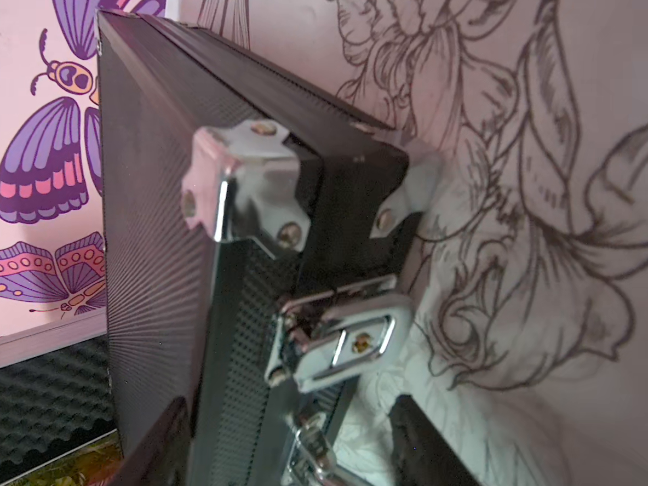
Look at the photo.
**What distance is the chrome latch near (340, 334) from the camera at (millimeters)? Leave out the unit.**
91

